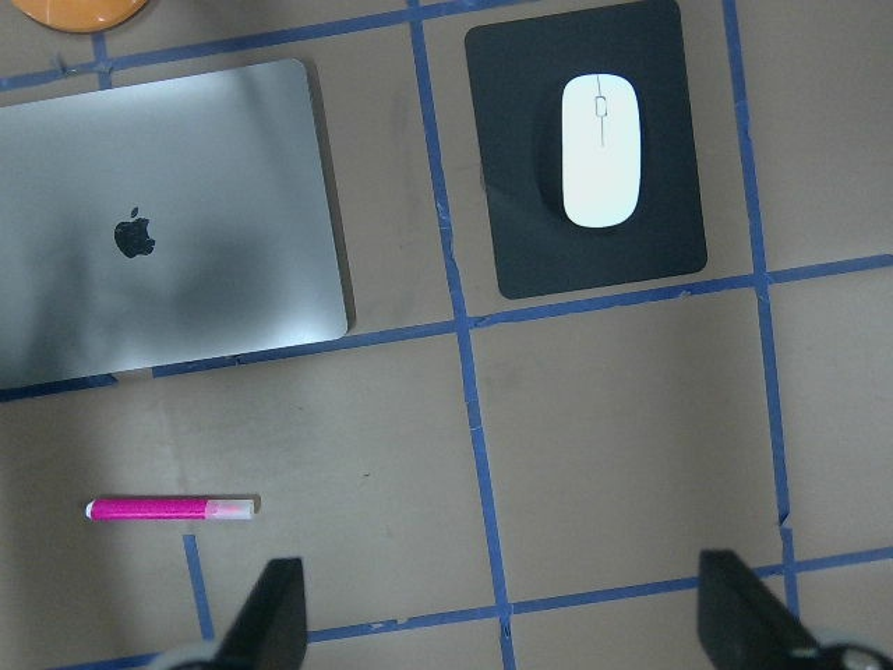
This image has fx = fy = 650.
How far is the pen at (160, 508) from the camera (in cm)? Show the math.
Physical size ≈ 13.5 cm
Endpoints: (85, 509), (257, 507)
Size in pixels = √((257 - 85)² + (509 - 507)²) = 172 px
Distance = focal length · physical size / size in pixels = 650 · 13.5 / 172 = 51.0 cm
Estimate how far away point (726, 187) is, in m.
0.496
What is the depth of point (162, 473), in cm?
51.8
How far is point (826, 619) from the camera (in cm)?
53.4
